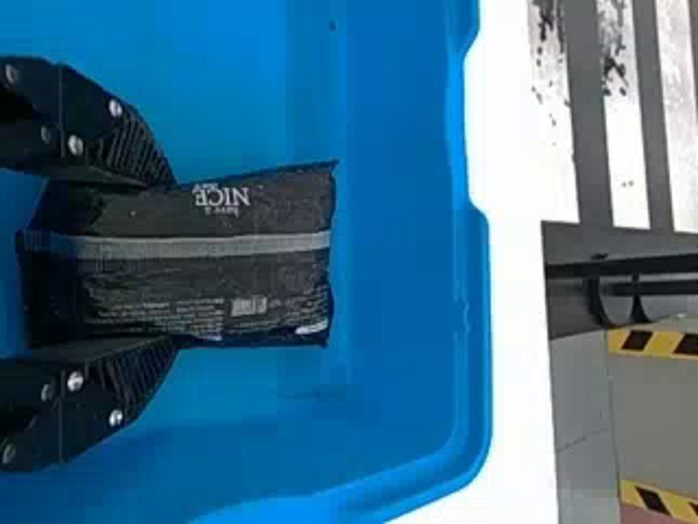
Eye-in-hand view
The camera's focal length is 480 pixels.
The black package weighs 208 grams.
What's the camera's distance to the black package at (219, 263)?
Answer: approximately 6.7 inches
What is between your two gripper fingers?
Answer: A black package with printing on it.
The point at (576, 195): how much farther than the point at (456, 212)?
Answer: approximately 65.9 inches
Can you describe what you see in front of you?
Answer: My two black gripper fingers are on either side of a black printed package inside a blue container. The container has a white border beside it on the right. Beyond that are a grey area, black and white stripes, and some yellow and black striped markings.
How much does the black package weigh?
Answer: The black package weighs 208 grams.
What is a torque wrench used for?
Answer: A torque wrench is used to tighten bolts or nuts to a specific torque.
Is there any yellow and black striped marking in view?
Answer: Yes, on the right side.
